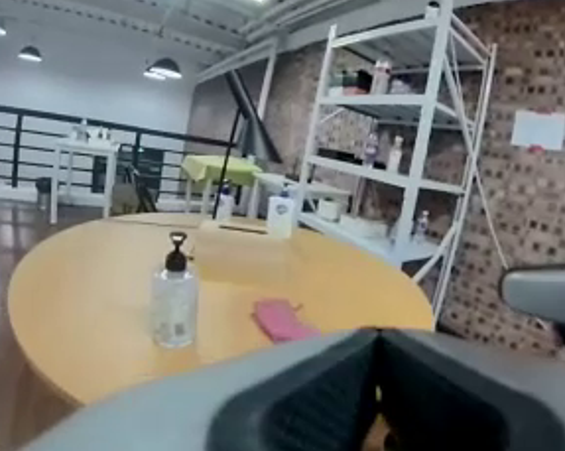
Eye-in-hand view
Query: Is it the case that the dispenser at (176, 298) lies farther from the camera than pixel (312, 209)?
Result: No.
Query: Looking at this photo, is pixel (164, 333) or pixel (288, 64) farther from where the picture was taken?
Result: Pixel (288, 64).
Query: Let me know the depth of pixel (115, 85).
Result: Around 481 cm.
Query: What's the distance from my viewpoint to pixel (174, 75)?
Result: Around 434 cm.
